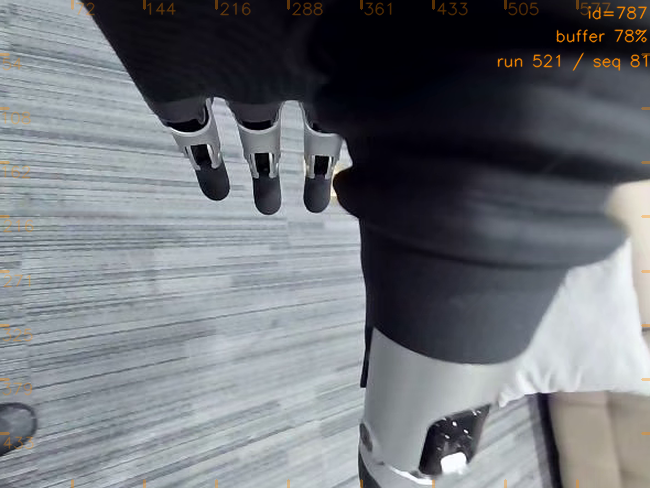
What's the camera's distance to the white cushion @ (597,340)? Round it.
About 36 in from the camera.
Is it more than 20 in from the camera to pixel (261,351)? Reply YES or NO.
YES.
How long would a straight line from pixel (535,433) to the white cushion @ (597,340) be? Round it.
It's about 18 in.
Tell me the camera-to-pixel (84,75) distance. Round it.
Depth: 22 in.
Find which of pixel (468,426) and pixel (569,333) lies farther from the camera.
Pixel (569,333) is more distant.
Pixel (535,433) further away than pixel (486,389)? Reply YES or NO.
YES.
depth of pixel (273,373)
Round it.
Around 26 in.
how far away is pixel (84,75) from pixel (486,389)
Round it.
About 29 in, straight-line.
